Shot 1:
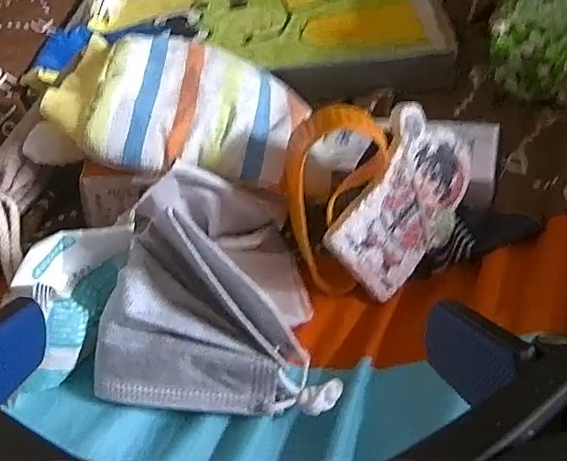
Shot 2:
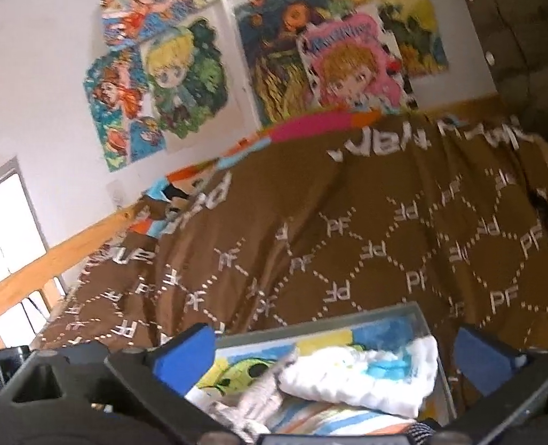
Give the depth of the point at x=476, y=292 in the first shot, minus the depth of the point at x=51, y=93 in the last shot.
-946 mm.

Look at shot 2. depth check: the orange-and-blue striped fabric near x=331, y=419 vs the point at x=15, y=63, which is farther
The point at x=15, y=63.

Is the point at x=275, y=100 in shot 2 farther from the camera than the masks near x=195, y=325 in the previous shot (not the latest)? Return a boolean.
True

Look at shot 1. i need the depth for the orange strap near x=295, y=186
297 mm.

